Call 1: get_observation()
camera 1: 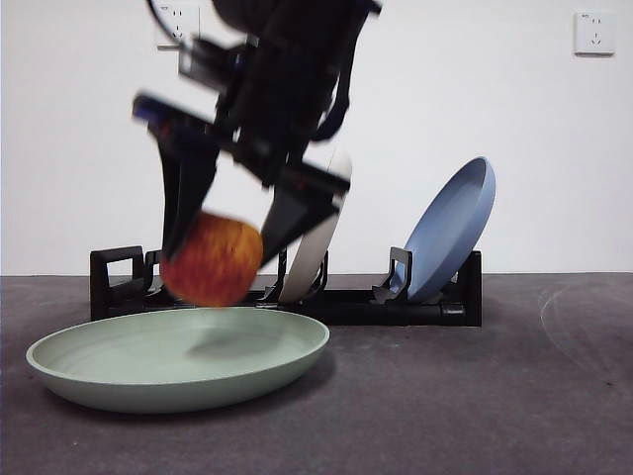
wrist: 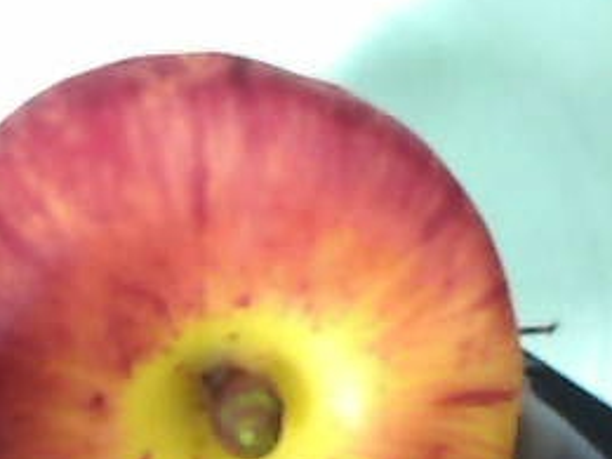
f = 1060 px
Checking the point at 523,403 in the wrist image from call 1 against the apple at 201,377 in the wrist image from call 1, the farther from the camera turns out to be the point at 523,403 in the wrist image from call 1.
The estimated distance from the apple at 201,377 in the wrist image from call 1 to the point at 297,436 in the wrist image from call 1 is 1.1cm.
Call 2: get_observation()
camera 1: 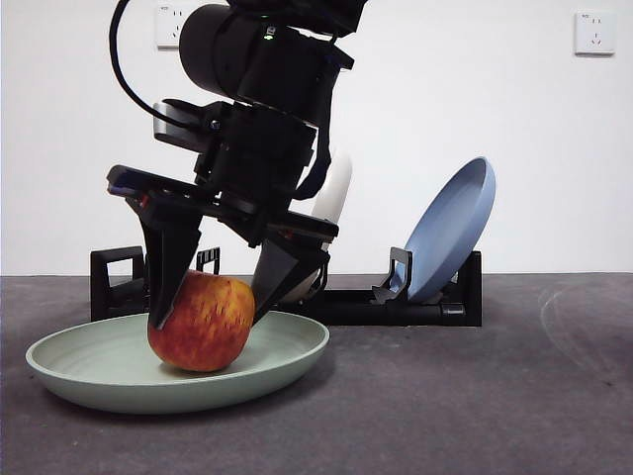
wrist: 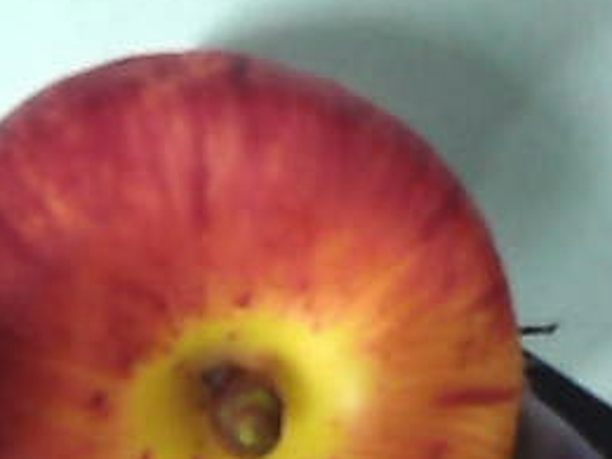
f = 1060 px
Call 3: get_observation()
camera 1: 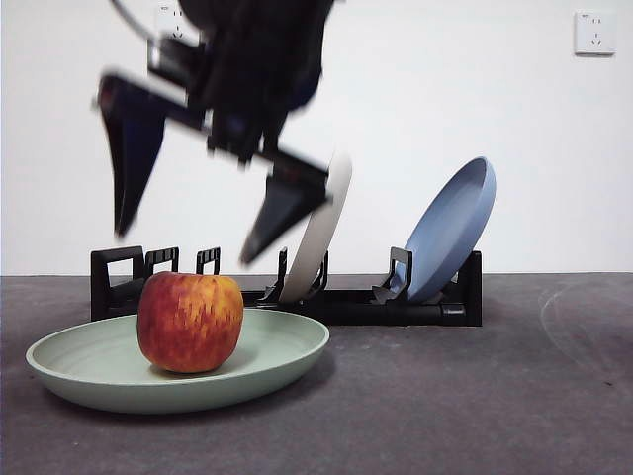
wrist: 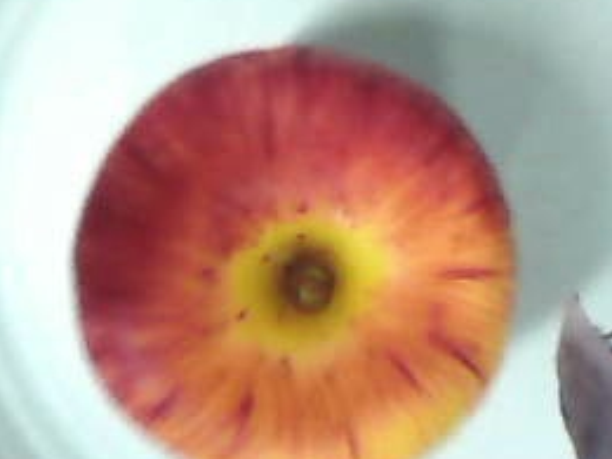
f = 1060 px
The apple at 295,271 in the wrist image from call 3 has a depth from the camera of 15.4cm.
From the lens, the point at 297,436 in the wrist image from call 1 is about 10.4cm away.
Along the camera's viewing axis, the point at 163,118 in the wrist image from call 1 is 10.2cm out.
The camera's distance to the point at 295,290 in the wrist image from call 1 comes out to 10.2cm.
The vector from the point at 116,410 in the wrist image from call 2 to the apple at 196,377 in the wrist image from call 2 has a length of 0.8cm.
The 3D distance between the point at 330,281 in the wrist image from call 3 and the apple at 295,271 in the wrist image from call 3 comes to 0.5cm.
